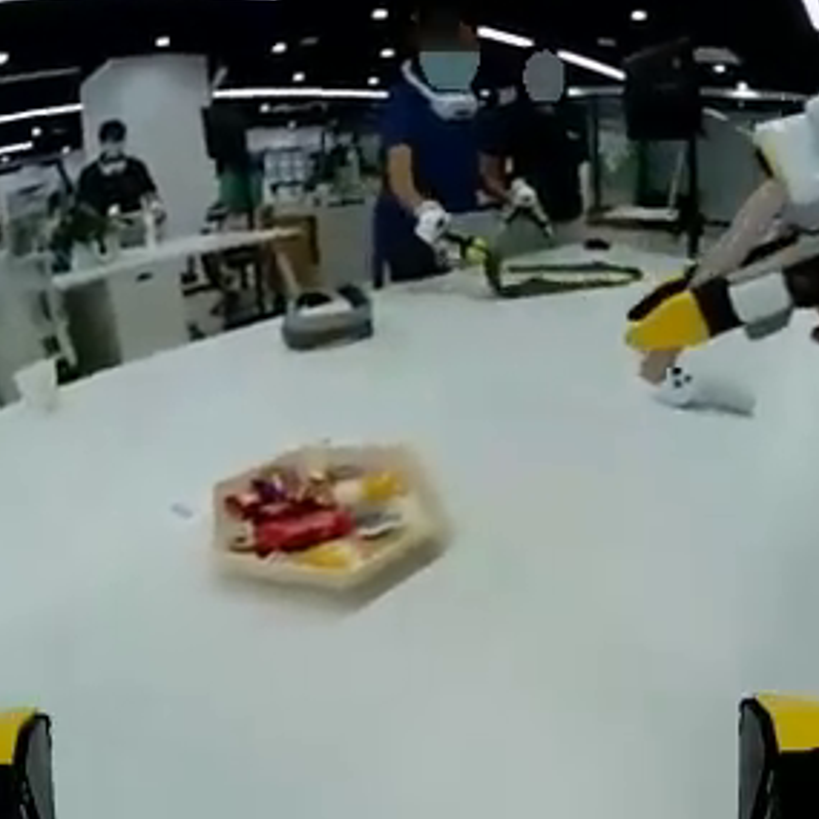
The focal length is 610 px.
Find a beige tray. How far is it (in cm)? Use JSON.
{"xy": [415, 544], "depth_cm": 50.1}
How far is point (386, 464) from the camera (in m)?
0.590
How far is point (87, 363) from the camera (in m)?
2.900
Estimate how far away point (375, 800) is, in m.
0.283
